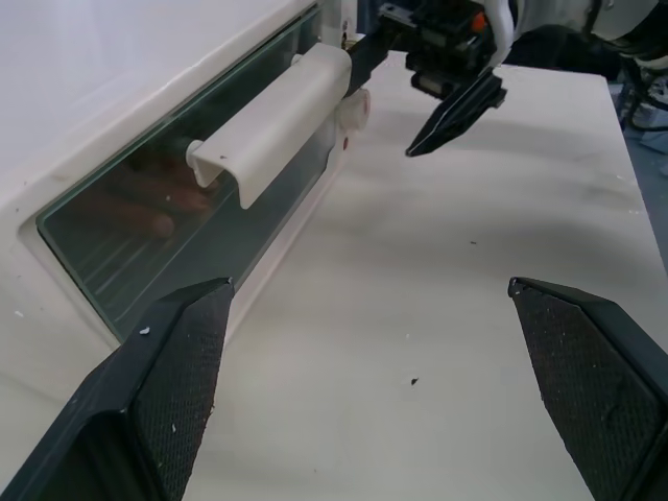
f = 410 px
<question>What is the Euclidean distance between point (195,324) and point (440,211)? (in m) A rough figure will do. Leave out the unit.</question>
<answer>0.32</answer>
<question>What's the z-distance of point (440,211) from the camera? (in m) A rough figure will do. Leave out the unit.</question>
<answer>0.37</answer>
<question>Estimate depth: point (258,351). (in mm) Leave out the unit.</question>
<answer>278</answer>
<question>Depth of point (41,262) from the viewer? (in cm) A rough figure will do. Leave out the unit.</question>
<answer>13</answer>
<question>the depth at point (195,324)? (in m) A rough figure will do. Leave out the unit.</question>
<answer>0.08</answer>
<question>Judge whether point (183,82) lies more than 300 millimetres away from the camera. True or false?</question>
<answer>false</answer>
